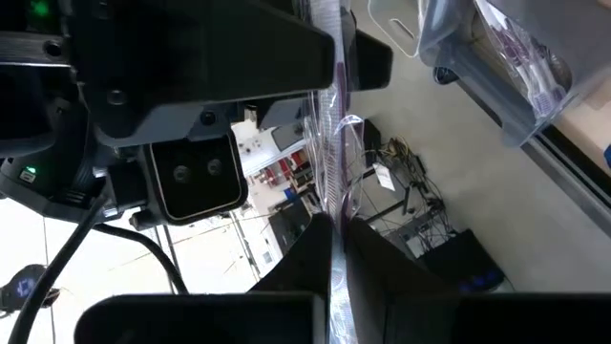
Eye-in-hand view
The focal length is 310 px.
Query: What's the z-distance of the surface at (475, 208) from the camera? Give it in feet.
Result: 7.6 ft.
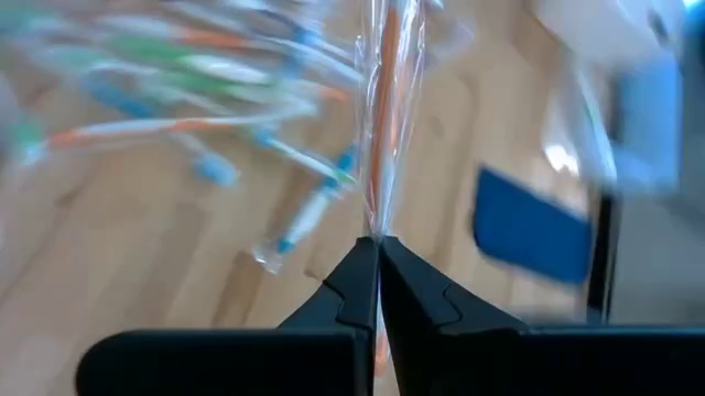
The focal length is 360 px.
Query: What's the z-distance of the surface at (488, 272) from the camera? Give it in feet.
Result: 1.3 ft.
